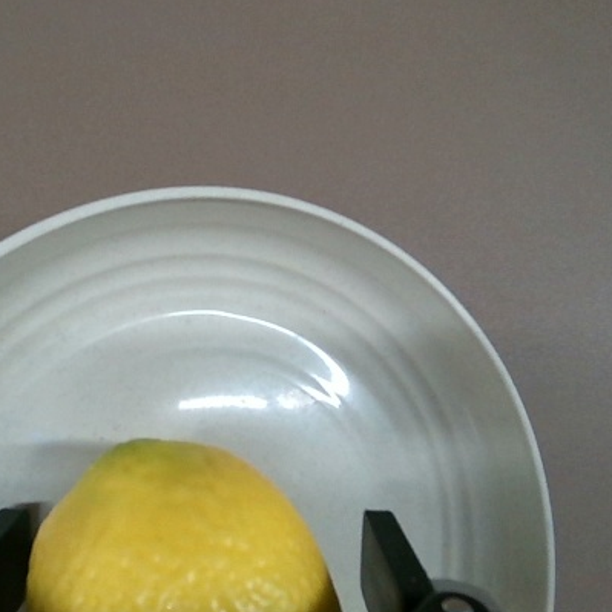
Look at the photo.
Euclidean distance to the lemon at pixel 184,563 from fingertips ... 0.063 meters.
